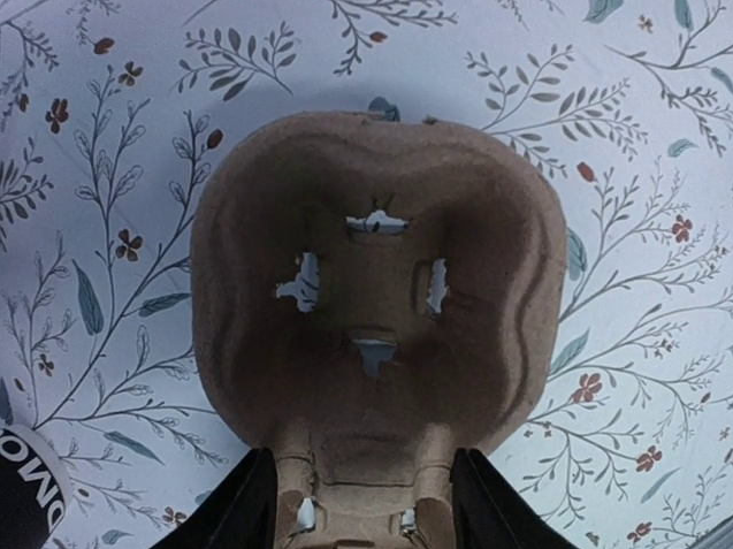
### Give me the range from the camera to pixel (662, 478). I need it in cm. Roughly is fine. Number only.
16

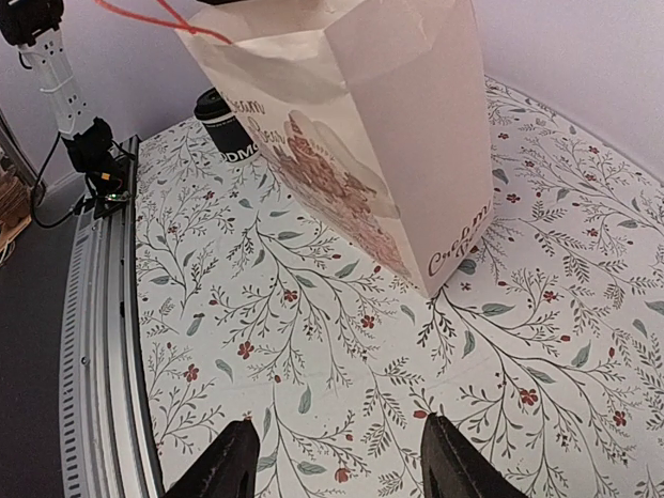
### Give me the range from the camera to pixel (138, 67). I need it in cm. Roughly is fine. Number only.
68

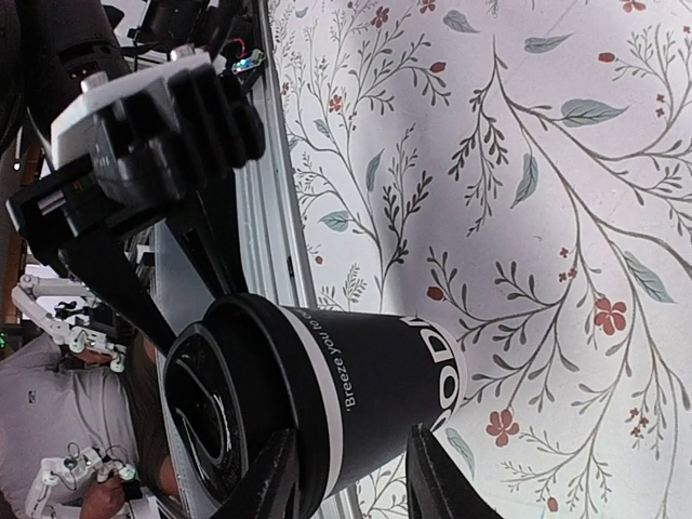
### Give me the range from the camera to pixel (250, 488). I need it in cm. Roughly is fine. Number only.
6

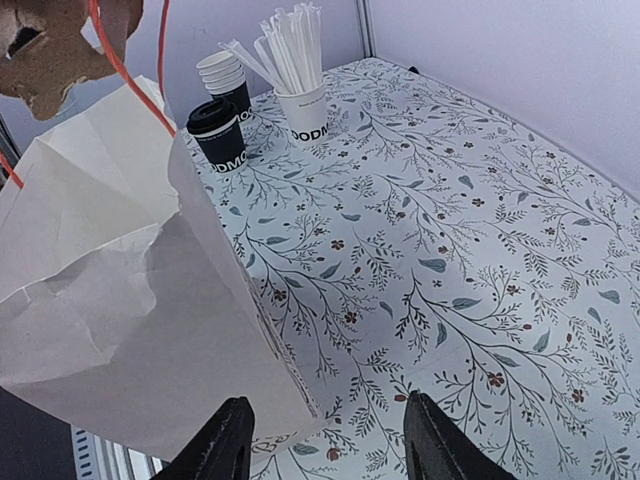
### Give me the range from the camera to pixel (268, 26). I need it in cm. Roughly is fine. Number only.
50

